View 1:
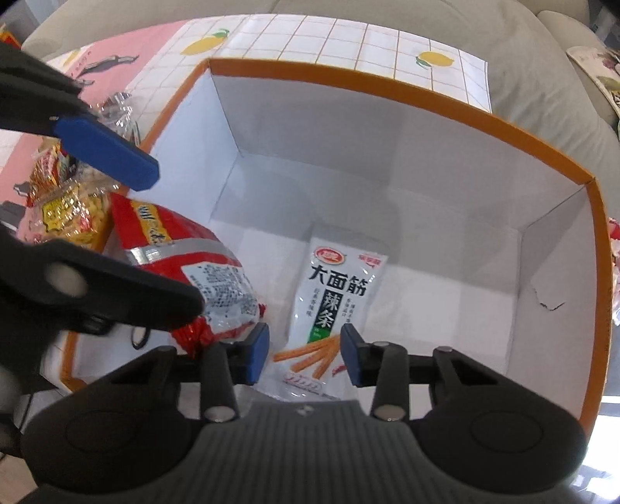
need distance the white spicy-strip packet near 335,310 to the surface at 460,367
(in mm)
140 mm

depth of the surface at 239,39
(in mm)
325 mm

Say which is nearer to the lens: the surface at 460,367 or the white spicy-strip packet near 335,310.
The surface at 460,367

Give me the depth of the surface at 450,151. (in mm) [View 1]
177 mm

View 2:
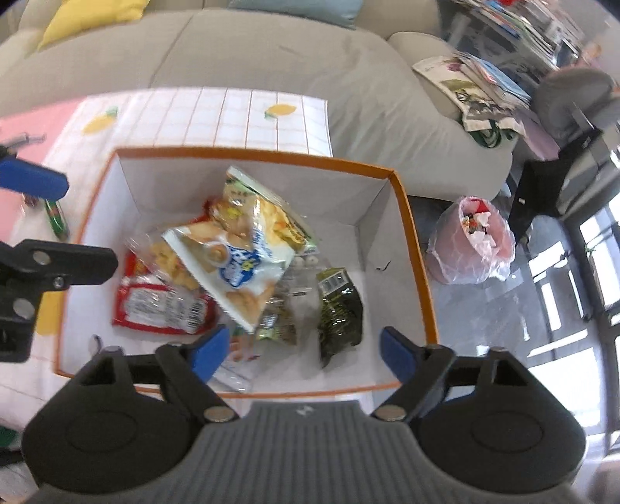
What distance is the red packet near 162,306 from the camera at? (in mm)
254 mm

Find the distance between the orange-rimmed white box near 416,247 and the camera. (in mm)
248 mm

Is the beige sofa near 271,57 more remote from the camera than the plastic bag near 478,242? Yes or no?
No

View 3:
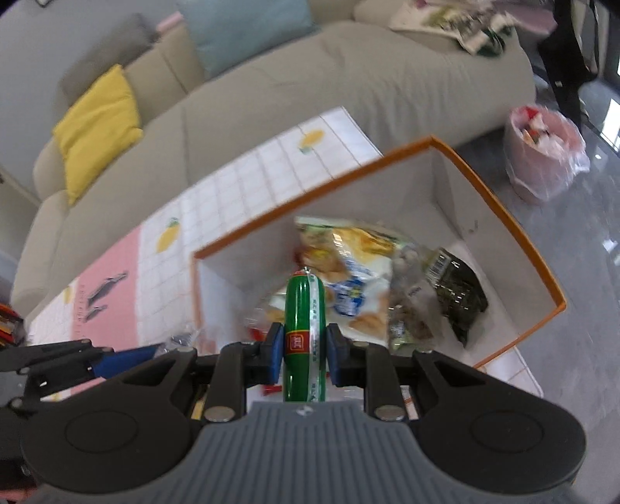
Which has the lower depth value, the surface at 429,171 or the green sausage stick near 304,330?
The green sausage stick near 304,330

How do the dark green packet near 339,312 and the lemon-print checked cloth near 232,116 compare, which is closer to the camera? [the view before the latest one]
The dark green packet

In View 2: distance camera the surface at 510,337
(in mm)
911 mm

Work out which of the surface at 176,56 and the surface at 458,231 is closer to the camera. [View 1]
The surface at 458,231

